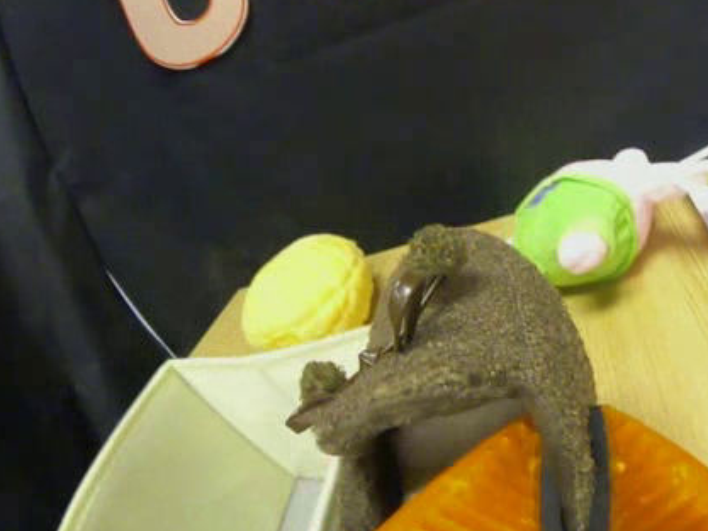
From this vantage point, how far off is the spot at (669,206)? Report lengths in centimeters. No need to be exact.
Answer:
About 53 cm.
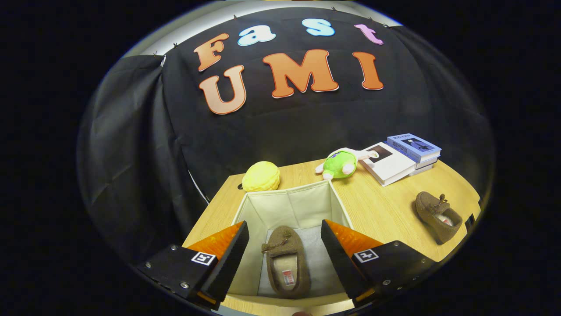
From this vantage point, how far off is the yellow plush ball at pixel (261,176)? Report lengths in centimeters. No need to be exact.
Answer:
About 52 cm.
